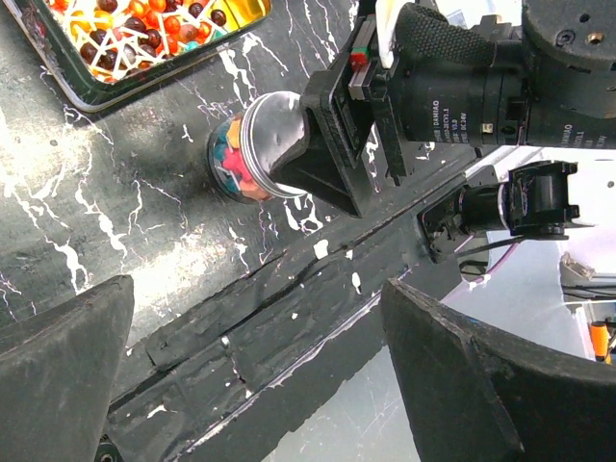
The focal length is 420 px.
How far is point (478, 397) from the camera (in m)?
0.083
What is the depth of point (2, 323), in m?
0.267
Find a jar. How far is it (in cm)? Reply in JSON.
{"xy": [259, 134], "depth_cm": 30.7}
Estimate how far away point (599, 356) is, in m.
0.814
